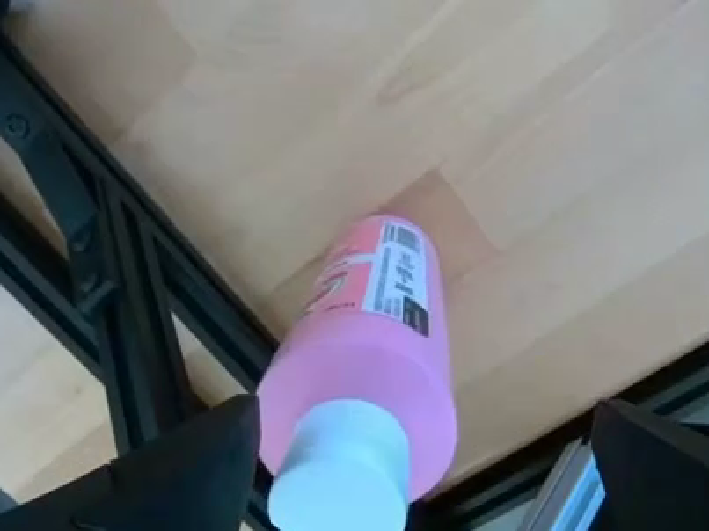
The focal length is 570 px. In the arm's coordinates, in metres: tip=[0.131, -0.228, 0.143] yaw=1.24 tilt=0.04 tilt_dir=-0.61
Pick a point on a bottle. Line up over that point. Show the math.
Bottle: pixel (370, 391)
Going straight down, the gripper lands at: (418, 377)
Error right in the image ~ -0.010 m
Error up in the image ~ -0.001 m
Image right, in the arm's axes = (cos(yaw), sin(yaw)) = (cos(1.24), sin(1.24)) = (0.325, 0.946)
Image up, in the arm's axes = (-sin(yaw), cos(yaw)) = (-0.946, 0.325)
Move = error right * image right + error up * image up = -0.010 * (0.325, 0.946) + (-0.001) * (-0.946, 0.325) = (-0.002, -0.010) m
Target = tip + move = (0.131, -0.228) + (-0.002, -0.010) = (0.129, -0.238) m
Distance to move = sqrt((-0.002)**2 + (-0.010)**2) = 0.010 m
Lined up to begin with (within 0.02 m)? 0.010 < 0.02, so yes
